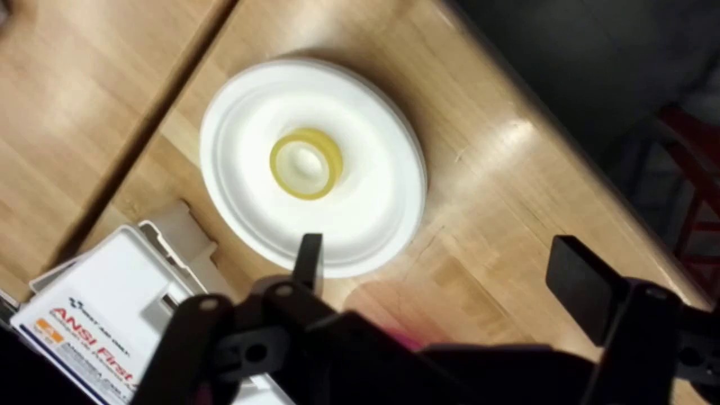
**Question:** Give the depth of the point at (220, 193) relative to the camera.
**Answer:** Its depth is about 290 mm.

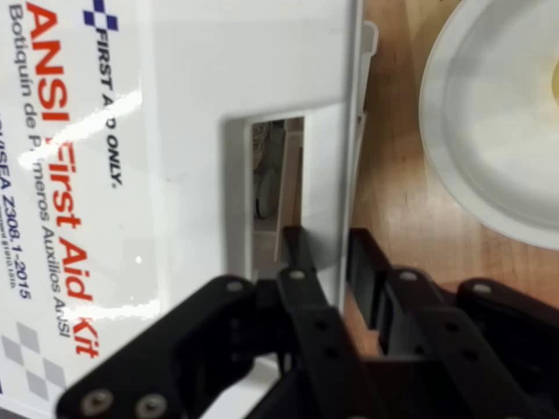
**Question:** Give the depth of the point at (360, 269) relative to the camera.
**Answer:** Its depth is about 154 mm.

